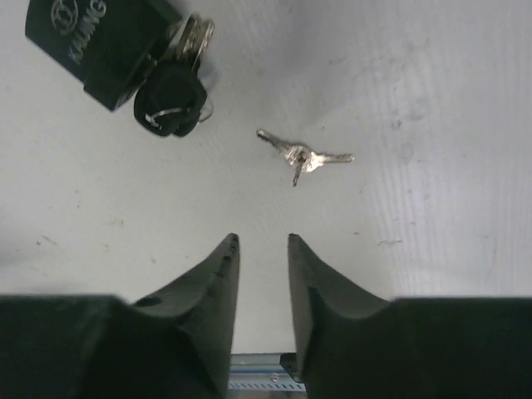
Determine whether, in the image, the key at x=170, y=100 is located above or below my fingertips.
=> above
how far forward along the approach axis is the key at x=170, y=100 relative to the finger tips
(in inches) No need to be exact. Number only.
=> 2
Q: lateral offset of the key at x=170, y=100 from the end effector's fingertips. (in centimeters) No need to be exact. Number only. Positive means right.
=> -5
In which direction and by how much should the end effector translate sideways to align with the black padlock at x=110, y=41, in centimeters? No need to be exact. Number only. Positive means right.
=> -7
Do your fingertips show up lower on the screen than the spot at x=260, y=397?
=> no
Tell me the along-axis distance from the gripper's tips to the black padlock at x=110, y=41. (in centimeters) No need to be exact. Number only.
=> 6
